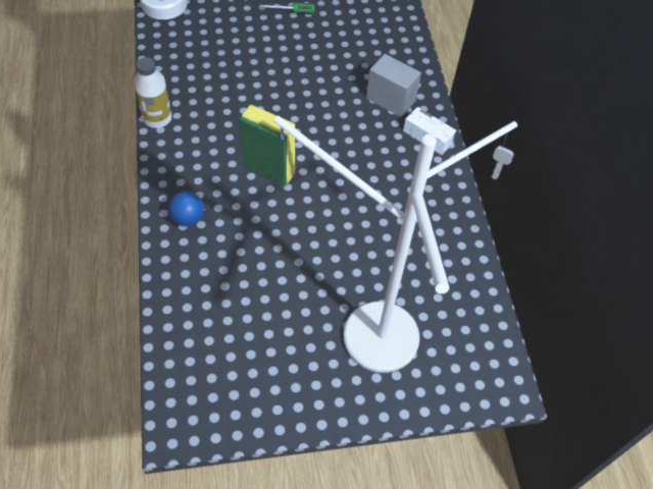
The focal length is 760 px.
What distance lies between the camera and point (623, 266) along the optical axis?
1.227 meters

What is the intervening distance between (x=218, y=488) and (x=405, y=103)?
1.024m

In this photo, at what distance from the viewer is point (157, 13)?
4.888ft

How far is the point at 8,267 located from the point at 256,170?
4.562 feet

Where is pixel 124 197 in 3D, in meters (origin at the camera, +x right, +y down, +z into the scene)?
(-0.592, -0.139, 2.239)

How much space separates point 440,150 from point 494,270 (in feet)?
0.816

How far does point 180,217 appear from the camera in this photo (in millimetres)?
1215

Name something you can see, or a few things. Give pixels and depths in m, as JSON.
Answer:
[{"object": "sponge", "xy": [266, 147], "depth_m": 0.912}, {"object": "block", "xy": [393, 85], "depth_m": 1.349}, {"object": "box", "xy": [430, 125], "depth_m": 1.345}, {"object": "screwdriver", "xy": [296, 7], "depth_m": 1.515}]

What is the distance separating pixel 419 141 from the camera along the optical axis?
1369 millimetres

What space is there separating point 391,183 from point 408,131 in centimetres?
11.8

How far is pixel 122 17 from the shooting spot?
2.634m

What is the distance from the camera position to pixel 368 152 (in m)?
1.352

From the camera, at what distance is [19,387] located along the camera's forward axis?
6.301 feet

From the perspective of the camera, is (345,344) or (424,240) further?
(345,344)

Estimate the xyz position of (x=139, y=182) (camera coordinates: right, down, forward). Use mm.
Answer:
(-319, -105, 1297)

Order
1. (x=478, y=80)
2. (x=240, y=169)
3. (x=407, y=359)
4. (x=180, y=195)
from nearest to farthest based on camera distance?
1. (x=407, y=359)
2. (x=180, y=195)
3. (x=240, y=169)
4. (x=478, y=80)

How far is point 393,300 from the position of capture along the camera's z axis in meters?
1.041
